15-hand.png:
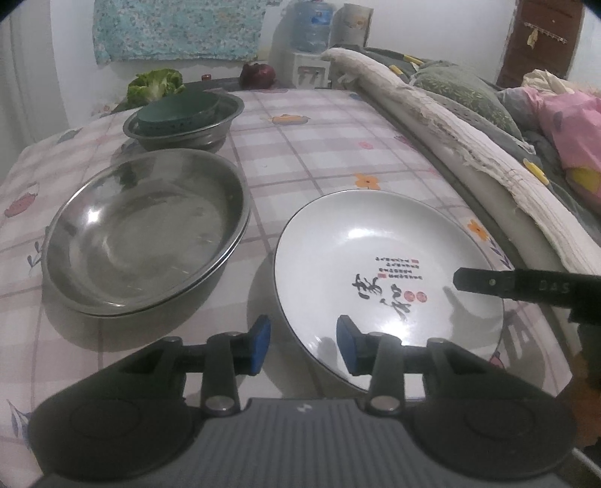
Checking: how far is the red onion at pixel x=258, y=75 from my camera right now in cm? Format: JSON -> {"estimate_cm": 59.7}
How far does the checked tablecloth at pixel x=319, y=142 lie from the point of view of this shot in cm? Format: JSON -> {"estimate_cm": 37.2}
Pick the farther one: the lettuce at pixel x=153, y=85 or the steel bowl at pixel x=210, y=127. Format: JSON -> {"estimate": "lettuce"}
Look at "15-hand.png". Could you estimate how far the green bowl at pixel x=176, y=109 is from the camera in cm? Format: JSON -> {"estimate_cm": 33.2}
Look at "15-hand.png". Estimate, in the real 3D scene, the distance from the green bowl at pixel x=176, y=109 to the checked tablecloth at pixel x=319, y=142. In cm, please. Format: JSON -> {"estimate_cm": 21.3}
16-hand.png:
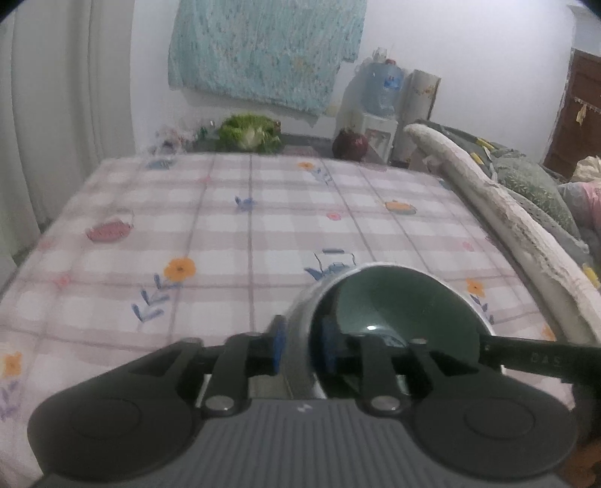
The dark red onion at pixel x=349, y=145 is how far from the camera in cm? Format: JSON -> {"estimate_cm": 68.7}
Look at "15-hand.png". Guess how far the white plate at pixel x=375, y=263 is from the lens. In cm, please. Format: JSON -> {"estimate_cm": 22.8}
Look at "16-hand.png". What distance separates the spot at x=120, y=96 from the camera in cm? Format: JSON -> {"estimate_cm": 116.8}
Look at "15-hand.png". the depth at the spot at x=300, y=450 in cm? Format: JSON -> {"estimate_cm": 4.6}
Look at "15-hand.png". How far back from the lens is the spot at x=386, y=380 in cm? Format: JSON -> {"estimate_cm": 7.0}
